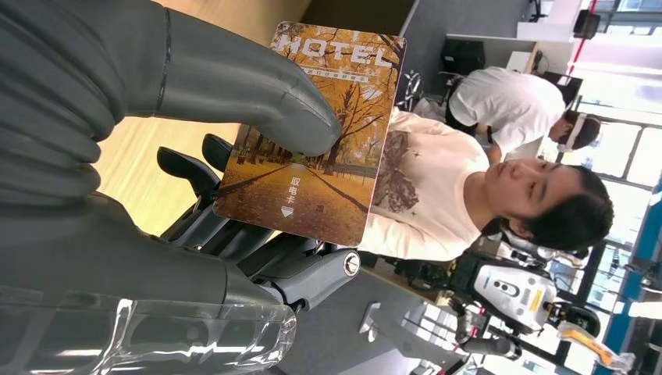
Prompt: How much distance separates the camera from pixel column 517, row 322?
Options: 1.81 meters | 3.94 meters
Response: 1.81 meters

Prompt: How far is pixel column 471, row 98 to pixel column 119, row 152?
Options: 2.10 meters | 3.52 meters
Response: 2.10 meters

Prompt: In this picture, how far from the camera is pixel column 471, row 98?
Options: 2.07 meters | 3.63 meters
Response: 2.07 meters

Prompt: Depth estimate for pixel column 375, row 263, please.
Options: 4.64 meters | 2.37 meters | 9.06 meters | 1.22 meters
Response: 2.37 meters

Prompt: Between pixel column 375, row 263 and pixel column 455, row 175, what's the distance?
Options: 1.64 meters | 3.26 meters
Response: 1.64 meters

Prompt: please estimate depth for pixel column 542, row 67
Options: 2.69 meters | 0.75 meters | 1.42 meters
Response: 2.69 meters

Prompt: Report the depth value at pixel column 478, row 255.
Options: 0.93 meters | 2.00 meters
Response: 2.00 meters

